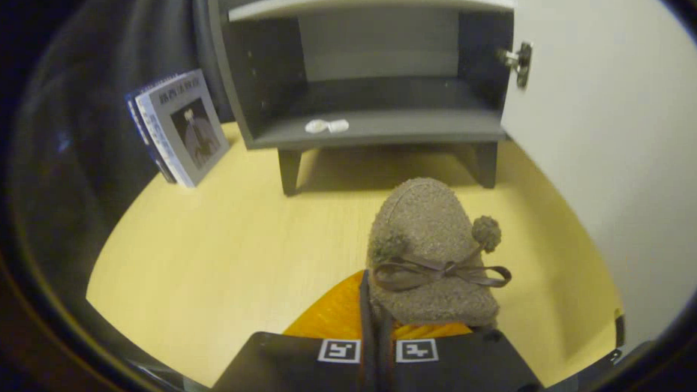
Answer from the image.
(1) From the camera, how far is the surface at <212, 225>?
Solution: Relative to the camera, the surface at <212, 225> sits at a depth of 14.9 in.
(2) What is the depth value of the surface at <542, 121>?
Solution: From where the picture was taken, the surface at <542, 121> is about 6.8 in away.
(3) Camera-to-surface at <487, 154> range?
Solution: The surface at <487, 154> sits 12.8 in from the camera.
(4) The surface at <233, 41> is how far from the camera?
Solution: In this image, the depth of the surface at <233, 41> is roughly 8.5 in.
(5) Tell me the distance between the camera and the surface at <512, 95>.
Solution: Along the camera's viewing axis, the surface at <512, 95> is 8.4 in out.
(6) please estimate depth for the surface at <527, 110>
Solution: From the viewpoint of this photo, the surface at <527, 110> is 7.5 in away.
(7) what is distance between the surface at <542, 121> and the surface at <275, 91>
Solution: As the crow flies, the surface at <542, 121> to the surface at <275, 91> is 14.8 in.
